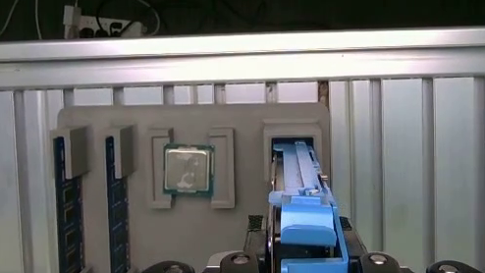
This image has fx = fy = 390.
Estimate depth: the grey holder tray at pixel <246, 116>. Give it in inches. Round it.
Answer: 11 in
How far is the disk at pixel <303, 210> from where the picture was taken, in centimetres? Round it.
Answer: 13 cm
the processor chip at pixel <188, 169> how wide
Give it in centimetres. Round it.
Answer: 4 cm
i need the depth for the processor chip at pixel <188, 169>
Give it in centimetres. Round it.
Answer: 28 cm
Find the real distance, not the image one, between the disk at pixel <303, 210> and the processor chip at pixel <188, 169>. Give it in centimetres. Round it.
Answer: 17 cm
